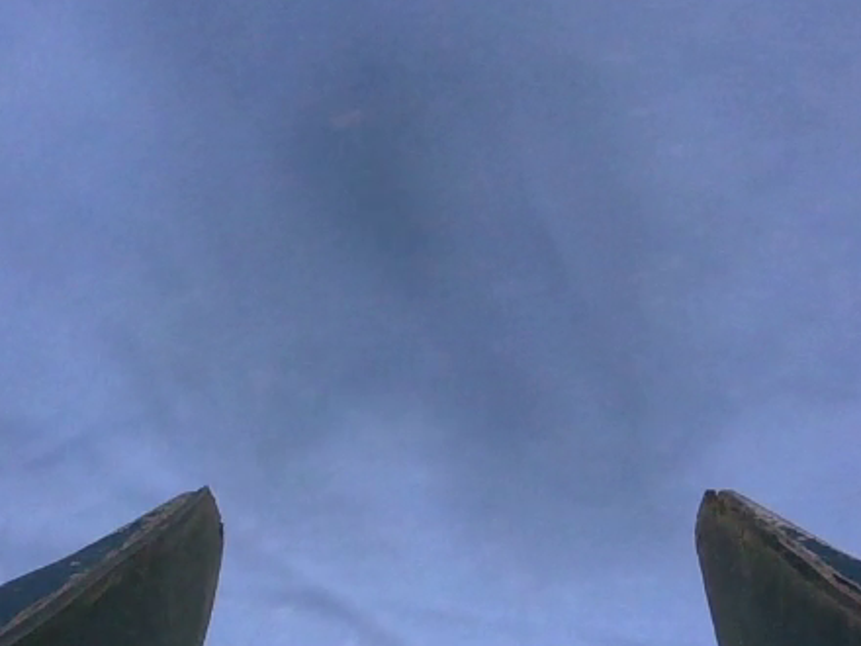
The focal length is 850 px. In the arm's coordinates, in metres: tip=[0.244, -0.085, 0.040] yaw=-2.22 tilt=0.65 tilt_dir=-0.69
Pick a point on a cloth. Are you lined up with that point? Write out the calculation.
Cloth: pixel (460, 243)
Spot straight below the gripper: (454, 462)
Error right in the image ≈ 0.002 m
Error up in the image ≈ 0.044 m
Image right, in the arm's axes = (cos(yaw), sin(yaw)) = (cos(-2.22), sin(-2.22)) = (-0.605, -0.797)
Image up, in the arm's axes = (-sin(yaw), cos(yaw)) = (0.797, -0.605)
Move = error right × image right + error up × image up = 0.002 × (-0.605, -0.797) + 0.044 × (0.797, -0.605) = (0.034, -0.028) m
Target = tip + move = (0.244, -0.085) + (0.034, -0.028) = (0.278, -0.113) m
Distance to move = √(0.034² + (-0.028)²) = 0.044 m
Lined up (within 0.02 m)? 0.044 ≥ 0.02, so no
